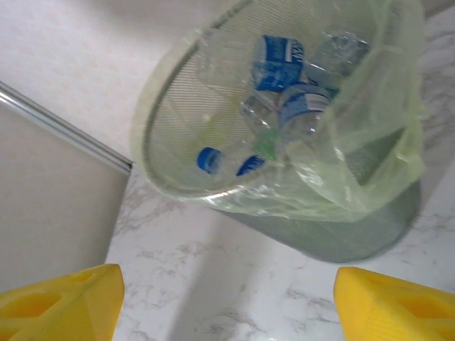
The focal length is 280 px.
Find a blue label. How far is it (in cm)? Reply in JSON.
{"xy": [279, 60], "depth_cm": 31.3}
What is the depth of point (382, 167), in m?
0.23
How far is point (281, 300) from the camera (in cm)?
41.9
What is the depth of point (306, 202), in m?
0.20
